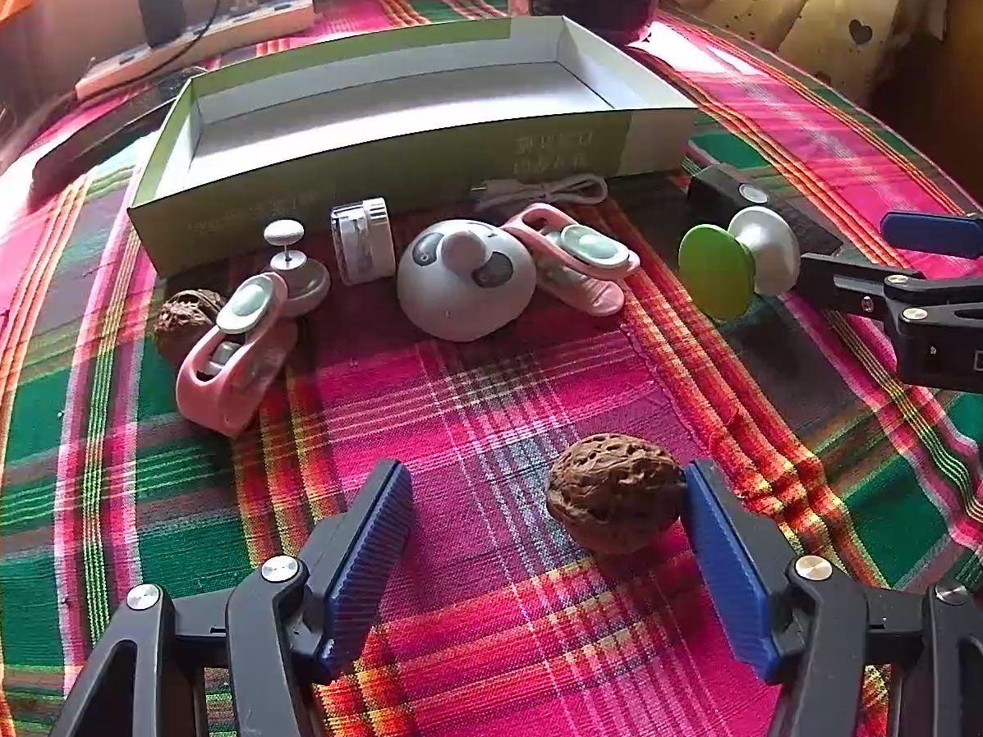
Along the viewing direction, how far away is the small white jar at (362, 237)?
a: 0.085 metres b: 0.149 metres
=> b
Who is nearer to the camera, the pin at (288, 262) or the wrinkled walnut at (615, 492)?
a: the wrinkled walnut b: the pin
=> a
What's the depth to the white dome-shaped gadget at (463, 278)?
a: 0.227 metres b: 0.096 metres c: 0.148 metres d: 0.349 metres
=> c
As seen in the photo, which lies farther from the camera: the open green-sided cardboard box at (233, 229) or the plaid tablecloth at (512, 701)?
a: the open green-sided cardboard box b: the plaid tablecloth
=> a
